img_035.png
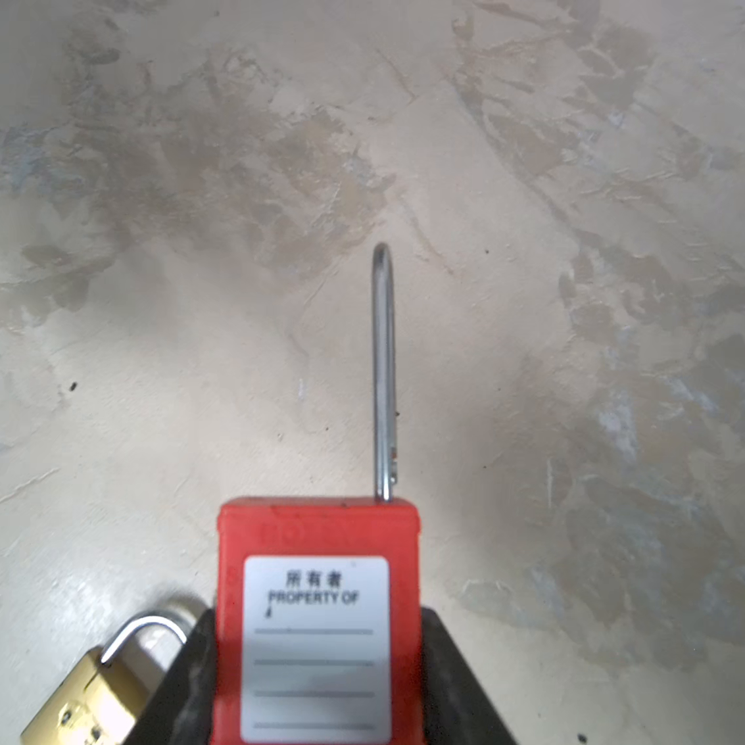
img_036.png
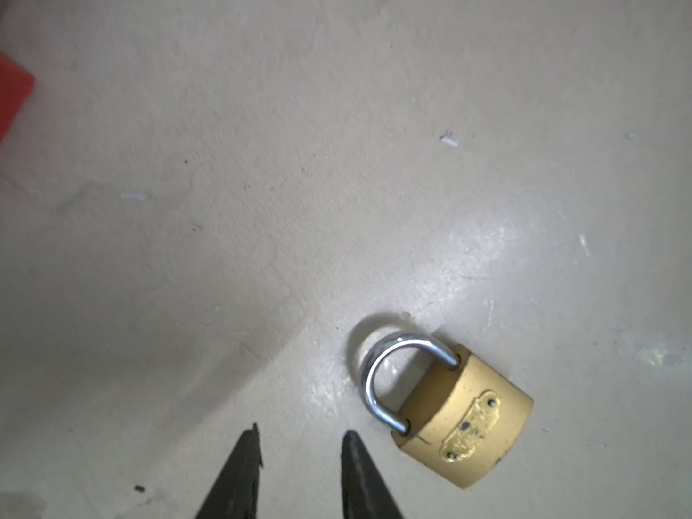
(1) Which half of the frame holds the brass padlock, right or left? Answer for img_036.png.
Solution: right
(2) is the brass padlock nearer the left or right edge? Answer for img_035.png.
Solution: left
